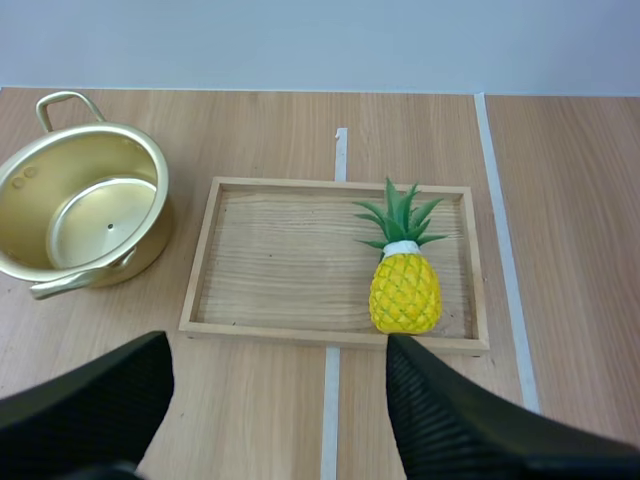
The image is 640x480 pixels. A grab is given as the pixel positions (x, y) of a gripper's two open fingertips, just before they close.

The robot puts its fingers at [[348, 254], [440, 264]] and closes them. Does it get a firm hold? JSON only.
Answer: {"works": true}

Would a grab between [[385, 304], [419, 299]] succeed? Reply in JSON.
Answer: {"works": false, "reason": "too_narrow"}

